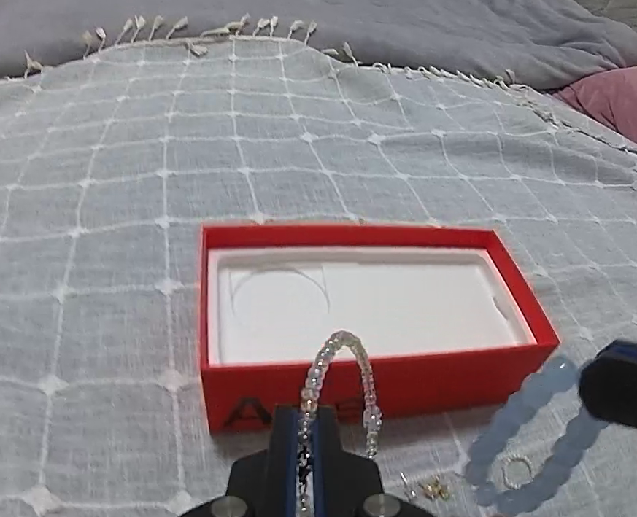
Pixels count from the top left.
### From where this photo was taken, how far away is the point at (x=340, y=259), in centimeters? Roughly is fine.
26 centimeters

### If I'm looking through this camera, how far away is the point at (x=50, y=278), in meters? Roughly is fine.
0.27 meters

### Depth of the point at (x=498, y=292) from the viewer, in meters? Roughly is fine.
0.25 meters

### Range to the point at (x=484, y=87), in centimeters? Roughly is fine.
71 centimeters

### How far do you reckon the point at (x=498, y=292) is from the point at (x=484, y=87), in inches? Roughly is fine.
23 inches

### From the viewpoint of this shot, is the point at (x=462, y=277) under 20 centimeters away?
No

